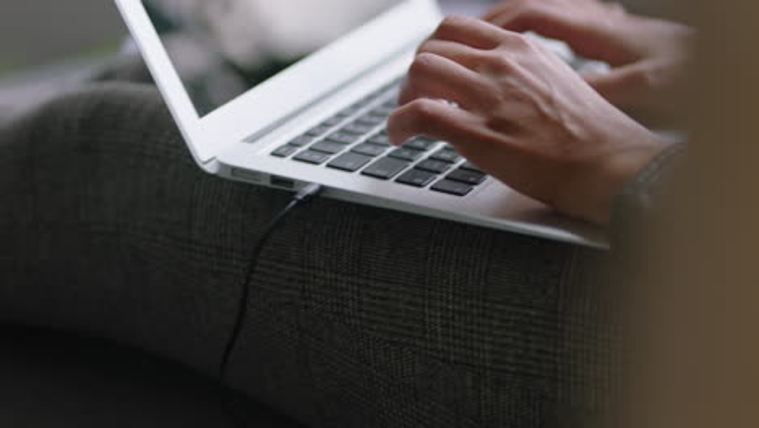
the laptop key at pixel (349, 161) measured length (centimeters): 2.1
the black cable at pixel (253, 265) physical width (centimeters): 0.4
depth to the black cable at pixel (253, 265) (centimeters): 68.5
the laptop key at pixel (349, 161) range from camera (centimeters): 68.0
